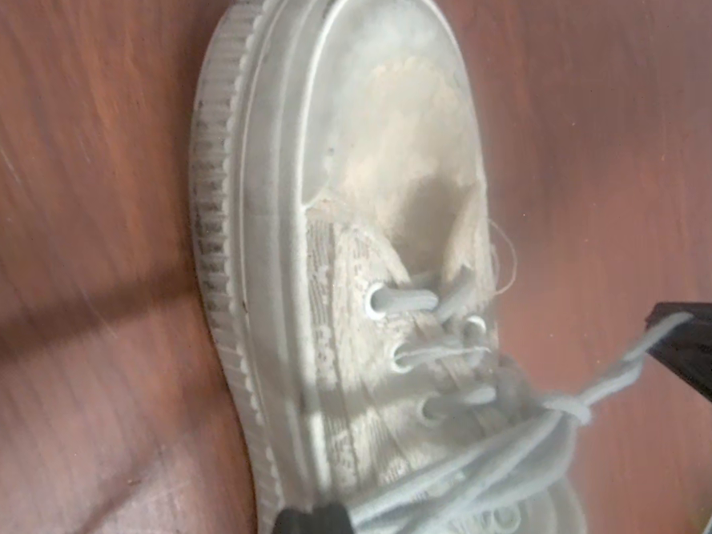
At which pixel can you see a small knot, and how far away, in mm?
(569, 407), 152 mm

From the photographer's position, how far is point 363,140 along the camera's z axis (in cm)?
14.3

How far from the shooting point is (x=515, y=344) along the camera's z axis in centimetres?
26.5

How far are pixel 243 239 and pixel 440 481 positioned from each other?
0.236 feet

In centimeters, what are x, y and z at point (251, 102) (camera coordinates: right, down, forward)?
(-2.7, -3.9, 13.0)

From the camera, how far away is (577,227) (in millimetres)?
308

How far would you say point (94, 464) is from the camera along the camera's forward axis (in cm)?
13.7

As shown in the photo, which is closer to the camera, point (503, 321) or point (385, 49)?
point (385, 49)

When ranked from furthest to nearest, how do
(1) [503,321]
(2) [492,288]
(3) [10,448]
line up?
(1) [503,321], (2) [492,288], (3) [10,448]

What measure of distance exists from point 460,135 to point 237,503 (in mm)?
125

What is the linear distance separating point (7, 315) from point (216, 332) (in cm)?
5.2

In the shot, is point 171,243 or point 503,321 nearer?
point 171,243

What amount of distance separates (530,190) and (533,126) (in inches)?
1.23

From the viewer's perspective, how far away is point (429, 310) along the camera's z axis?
0.487 feet

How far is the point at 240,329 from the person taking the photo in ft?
0.463

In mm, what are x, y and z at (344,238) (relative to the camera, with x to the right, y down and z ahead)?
(-3, -7, 132)

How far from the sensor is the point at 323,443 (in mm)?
130

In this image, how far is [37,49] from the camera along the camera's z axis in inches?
4.89
